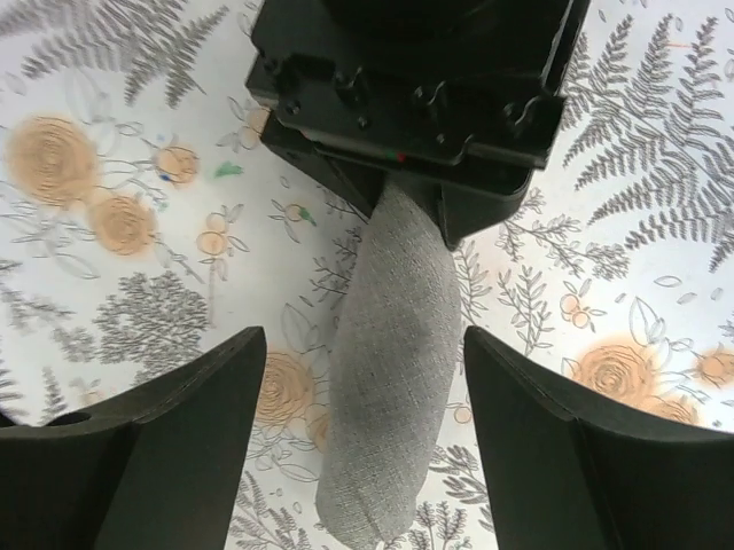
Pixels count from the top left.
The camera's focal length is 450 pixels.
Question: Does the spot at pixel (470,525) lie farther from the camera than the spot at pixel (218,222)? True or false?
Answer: true

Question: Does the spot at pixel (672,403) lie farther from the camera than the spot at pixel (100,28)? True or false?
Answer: true

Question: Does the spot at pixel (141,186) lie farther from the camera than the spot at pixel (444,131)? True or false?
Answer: true

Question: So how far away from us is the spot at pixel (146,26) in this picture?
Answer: 195 mm

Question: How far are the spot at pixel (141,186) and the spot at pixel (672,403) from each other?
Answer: 286 mm

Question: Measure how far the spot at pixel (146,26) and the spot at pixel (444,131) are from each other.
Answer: 164 mm

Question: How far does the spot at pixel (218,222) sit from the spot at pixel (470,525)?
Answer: 207 mm

